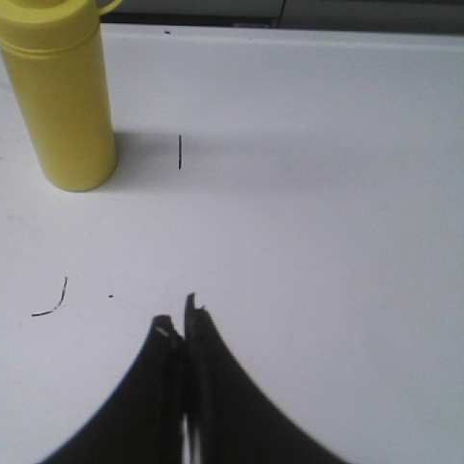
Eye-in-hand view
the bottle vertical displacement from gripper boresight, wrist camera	7.2 centimetres up.
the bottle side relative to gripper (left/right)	Left.
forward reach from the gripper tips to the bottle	18.2 centimetres.
